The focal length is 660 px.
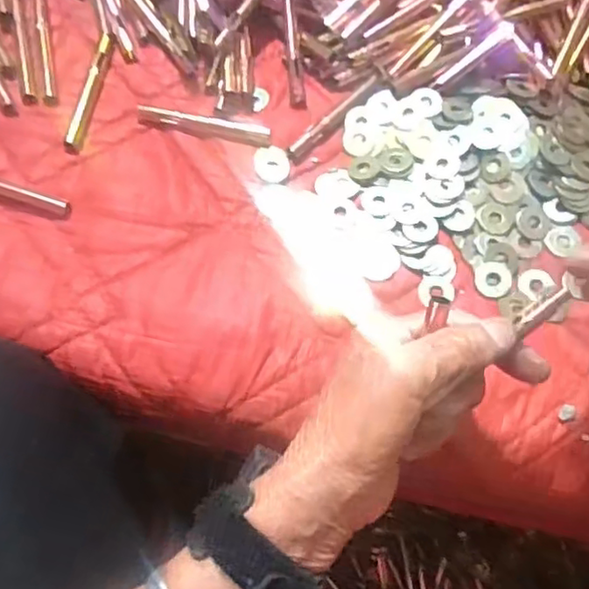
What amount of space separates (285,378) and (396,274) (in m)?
0.092

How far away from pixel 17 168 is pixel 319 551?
30.1cm

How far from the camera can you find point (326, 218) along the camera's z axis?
0.413 metres

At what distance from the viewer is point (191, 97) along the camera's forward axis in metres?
0.444

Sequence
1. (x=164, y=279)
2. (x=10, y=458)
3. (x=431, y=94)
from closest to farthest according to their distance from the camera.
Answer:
(x=10, y=458) → (x=164, y=279) → (x=431, y=94)

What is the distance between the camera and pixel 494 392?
1.217 feet

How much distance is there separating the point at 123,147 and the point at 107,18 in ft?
0.330

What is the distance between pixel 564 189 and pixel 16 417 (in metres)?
0.354

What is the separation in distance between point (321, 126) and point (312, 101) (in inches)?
0.84

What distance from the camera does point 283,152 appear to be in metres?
0.430

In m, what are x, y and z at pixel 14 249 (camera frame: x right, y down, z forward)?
(-0.167, -0.027, 0.401)

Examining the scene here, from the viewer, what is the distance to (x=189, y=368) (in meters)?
0.379

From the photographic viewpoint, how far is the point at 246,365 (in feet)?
1.241

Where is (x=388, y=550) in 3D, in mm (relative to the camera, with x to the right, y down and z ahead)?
(85, 233, 596)

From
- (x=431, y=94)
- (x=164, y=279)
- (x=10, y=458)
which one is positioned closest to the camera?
(x=10, y=458)

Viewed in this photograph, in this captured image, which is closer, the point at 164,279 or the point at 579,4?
the point at 164,279

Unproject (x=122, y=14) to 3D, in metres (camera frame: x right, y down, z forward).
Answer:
(-0.119, -0.194, 0.461)

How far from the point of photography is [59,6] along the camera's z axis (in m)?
0.470

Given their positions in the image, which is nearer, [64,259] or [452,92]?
[64,259]

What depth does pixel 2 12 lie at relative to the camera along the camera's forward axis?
0.457m

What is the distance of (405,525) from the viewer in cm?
60.3

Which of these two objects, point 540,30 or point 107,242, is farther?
point 540,30

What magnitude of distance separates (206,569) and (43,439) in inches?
5.43
